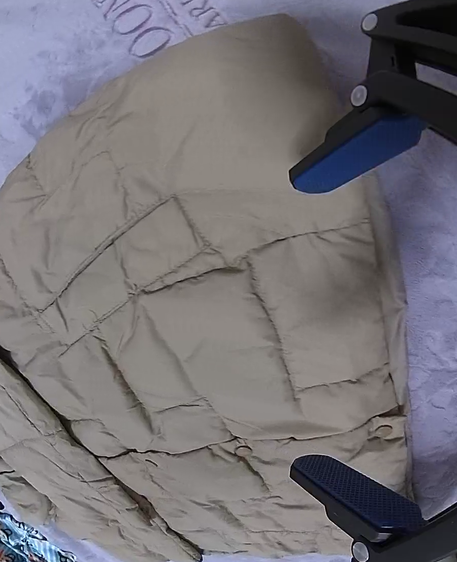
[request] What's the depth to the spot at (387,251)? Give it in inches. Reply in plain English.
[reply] 6.3 in.
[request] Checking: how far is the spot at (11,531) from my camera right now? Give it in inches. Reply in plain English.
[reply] 17.2 in, roughly.
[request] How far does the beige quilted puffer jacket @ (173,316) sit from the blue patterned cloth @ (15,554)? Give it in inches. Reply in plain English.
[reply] They're about 38.7 in apart.
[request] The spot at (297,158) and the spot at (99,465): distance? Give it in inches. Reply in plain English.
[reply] Roughly 13.4 in in a straight line.
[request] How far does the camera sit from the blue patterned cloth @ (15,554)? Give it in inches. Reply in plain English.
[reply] Somewhere near 18.7 in.
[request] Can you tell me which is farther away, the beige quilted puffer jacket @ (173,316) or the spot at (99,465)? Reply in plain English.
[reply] That would be the spot at (99,465).
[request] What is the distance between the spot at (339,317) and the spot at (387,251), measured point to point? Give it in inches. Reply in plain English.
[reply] approx 1.9 in
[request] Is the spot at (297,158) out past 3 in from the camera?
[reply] yes
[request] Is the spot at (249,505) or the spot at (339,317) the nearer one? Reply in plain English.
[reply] The spot at (339,317), I think.
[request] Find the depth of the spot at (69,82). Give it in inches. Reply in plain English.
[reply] That's 6.4 in.
